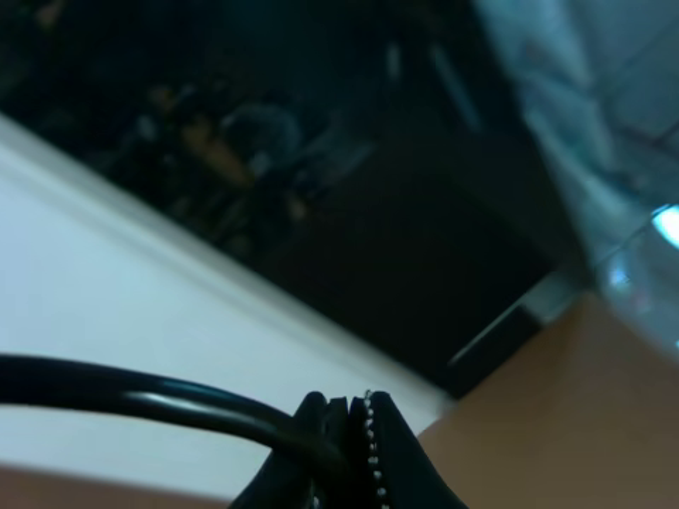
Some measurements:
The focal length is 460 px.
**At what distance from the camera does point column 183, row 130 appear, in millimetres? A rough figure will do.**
563 millimetres

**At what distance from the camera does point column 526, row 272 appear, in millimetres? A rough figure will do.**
1010 millimetres

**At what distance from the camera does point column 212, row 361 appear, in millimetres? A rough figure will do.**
625 millimetres

